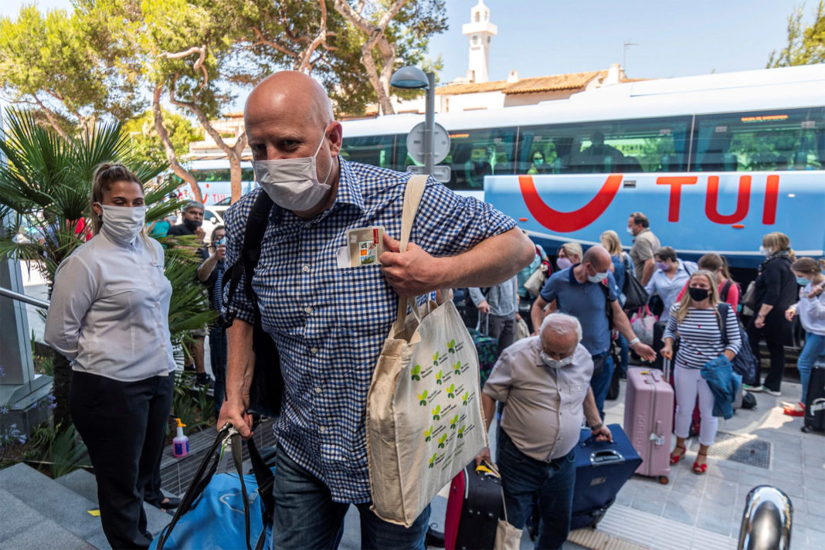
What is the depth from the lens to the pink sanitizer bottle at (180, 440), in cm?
432.8
